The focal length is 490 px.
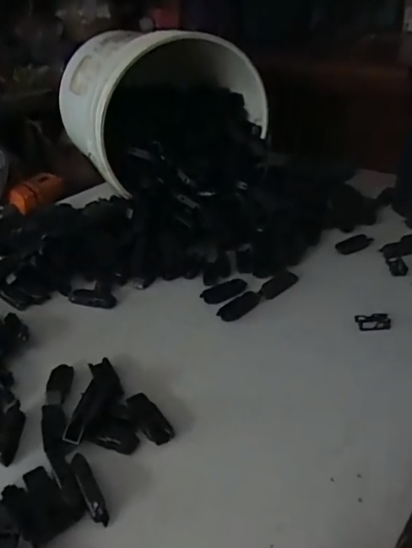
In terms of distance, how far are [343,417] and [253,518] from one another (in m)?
0.15

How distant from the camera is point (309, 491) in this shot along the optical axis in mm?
410

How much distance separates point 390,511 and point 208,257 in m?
0.46

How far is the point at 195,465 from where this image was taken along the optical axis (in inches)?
16.96

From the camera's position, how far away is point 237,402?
50.2 centimetres

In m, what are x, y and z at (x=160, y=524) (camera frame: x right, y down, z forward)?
(-0.036, 0.199, 0.389)

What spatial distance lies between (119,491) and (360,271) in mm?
450

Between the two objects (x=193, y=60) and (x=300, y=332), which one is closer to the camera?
(x=300, y=332)

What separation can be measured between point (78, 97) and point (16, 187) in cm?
123.2

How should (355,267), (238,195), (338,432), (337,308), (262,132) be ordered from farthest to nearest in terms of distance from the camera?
(262,132) > (238,195) > (355,267) > (337,308) > (338,432)

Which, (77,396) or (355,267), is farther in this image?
(355,267)

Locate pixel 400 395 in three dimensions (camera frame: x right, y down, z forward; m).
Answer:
(0.200, 0.126, 0.507)

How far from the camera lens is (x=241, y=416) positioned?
18.89 inches

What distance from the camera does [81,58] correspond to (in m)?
0.97

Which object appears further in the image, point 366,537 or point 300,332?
point 300,332

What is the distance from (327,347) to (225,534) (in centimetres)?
26.0

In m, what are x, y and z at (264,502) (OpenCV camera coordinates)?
(0.048, 0.186, 0.399)

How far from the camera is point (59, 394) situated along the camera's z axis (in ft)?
1.66

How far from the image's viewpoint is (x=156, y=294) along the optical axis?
2.203ft

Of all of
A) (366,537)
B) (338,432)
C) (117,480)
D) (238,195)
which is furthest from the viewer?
(238,195)

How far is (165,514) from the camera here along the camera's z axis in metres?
0.40

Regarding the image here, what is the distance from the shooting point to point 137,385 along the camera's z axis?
51.6 cm

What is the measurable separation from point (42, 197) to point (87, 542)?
1.88m
